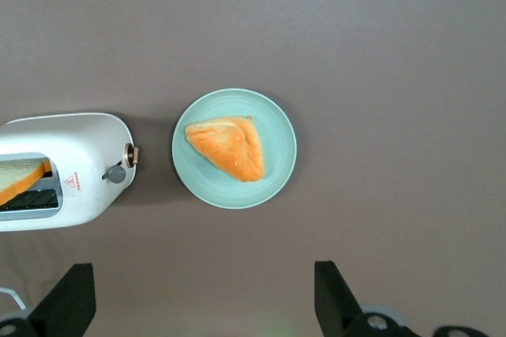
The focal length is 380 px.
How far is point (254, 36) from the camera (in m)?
0.58
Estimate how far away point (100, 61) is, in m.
0.60
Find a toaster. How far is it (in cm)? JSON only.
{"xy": [89, 150], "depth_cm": 47.7}
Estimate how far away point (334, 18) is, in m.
0.57
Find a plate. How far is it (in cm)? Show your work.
Pixel: (215, 187)
Opposite edges: (172, 148), (296, 148)
Apparent span = 296 - 172 = 124 px
True span ≈ 20.1 cm
Distance = focal length × true span / apparent span = 380 × 20.1 / 124 = 61.6 cm
